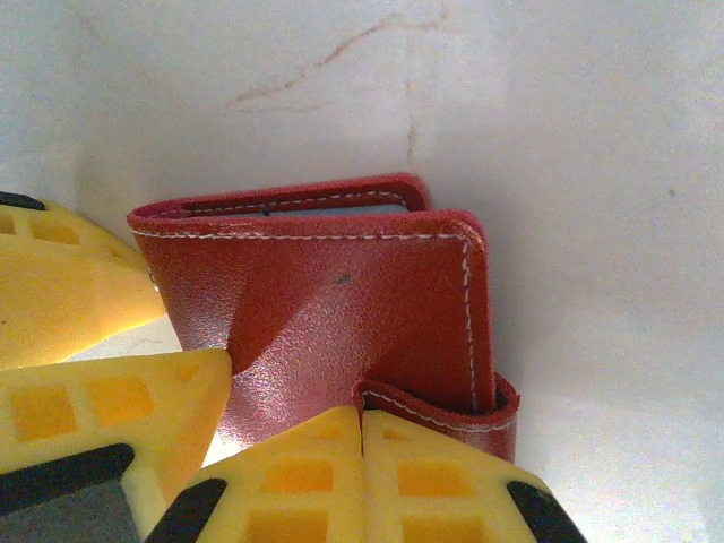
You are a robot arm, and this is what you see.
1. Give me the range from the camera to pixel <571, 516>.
Around 112 mm.
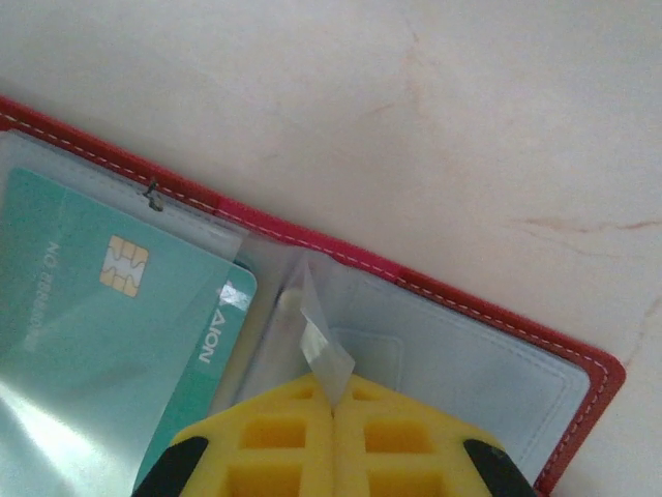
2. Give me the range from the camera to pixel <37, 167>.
Around 81 mm.
